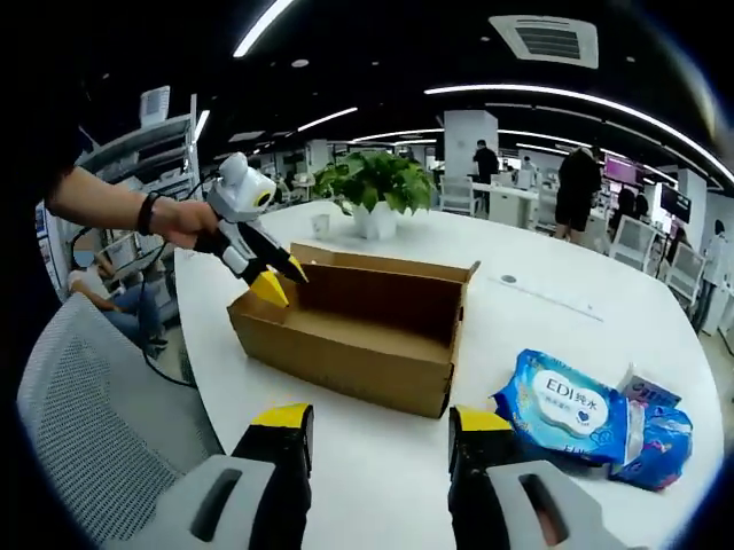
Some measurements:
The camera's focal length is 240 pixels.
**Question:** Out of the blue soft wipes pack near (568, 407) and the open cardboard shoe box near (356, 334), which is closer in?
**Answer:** the blue soft wipes pack

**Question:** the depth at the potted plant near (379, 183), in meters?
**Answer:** about 0.657 m

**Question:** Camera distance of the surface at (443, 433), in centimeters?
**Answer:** about 21.5 cm

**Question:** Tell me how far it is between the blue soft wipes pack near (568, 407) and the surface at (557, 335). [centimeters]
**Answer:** about 18.7 cm

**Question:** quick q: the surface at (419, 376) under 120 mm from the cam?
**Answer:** nope

